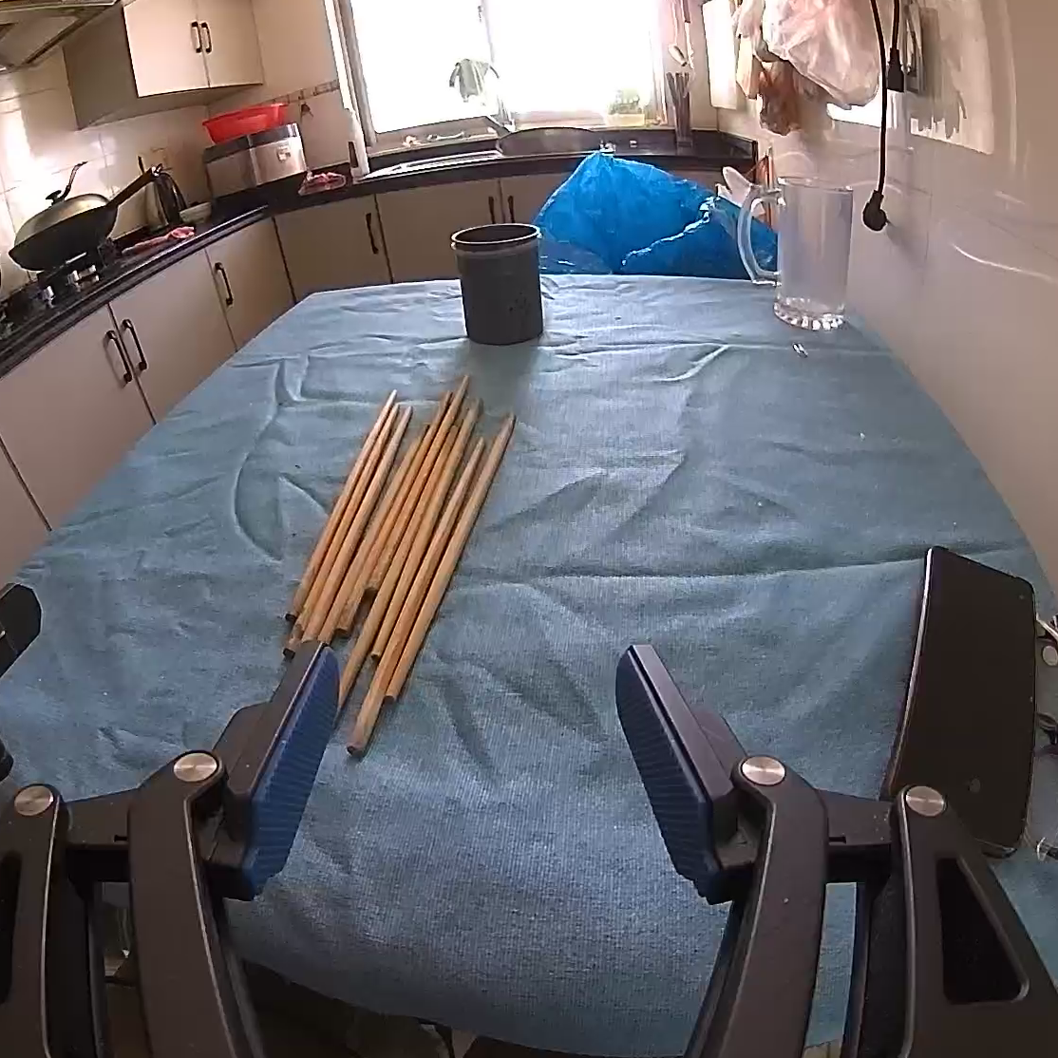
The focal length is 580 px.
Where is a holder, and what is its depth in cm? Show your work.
Pixel: (498, 283)
Opposite edges: (461, 291), (540, 277)
Span in the image = √((540 − 461)² + (291 − 277)²) = 80 px
True span ≈ 7.2 cm
Depth = focal length × true span / span in the image = 580 × 7.2 / 80 = 52.2 cm
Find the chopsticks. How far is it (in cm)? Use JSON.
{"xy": [406, 530], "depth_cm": 33.0}
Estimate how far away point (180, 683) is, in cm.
25.5
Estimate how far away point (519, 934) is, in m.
0.15
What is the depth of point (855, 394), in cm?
39.6
